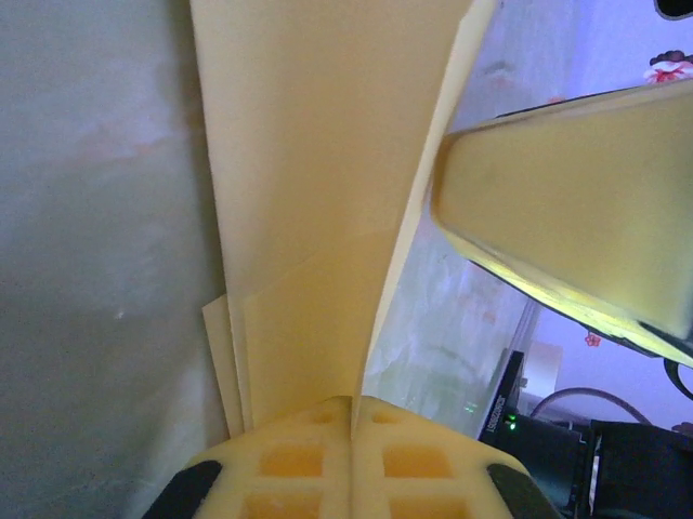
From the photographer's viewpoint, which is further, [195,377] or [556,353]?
[556,353]

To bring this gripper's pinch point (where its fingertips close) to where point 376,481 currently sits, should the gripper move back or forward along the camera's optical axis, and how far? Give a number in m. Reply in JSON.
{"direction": "back", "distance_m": 0.036}

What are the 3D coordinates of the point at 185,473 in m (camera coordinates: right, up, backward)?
(-0.023, -0.031, -0.062)

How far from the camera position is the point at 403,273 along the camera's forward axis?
5.20 inches

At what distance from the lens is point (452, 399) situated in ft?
0.730

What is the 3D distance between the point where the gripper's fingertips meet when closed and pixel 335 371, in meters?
0.015

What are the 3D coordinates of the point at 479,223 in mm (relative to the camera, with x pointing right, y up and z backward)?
(21, 6, -67)

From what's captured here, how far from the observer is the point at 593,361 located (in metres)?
0.620

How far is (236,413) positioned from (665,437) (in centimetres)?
34.8

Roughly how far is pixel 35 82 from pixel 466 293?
0.634ft

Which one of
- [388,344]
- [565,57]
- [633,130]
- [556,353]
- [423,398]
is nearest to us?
[633,130]

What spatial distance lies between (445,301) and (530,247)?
0.118 metres

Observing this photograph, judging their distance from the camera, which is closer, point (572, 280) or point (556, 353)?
point (572, 280)

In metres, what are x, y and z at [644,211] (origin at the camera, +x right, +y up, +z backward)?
(0.041, 0.007, -0.058)

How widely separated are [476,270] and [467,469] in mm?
169

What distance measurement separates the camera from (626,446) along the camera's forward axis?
305 millimetres

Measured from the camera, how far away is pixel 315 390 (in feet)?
0.273

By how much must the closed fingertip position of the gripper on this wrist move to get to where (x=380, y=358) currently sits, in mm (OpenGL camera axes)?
(9, 0, -33)

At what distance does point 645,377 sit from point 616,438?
352mm

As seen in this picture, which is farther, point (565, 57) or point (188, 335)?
point (565, 57)

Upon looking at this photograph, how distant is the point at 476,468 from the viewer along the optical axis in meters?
0.062

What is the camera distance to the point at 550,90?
13.93 inches

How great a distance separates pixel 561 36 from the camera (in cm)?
35.6

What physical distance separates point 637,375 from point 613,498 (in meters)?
0.379

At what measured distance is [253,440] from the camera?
0.226 ft

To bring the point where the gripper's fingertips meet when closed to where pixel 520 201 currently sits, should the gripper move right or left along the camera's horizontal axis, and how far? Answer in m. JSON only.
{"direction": "right", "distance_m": 0.025}

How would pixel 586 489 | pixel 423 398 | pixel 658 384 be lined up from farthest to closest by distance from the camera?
pixel 658 384 → pixel 586 489 → pixel 423 398
